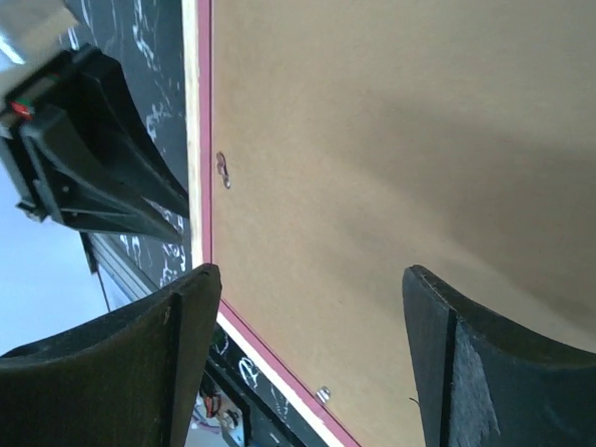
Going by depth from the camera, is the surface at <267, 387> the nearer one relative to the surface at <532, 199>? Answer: No
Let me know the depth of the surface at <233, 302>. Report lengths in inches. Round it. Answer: 13 inches
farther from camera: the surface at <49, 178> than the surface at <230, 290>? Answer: No
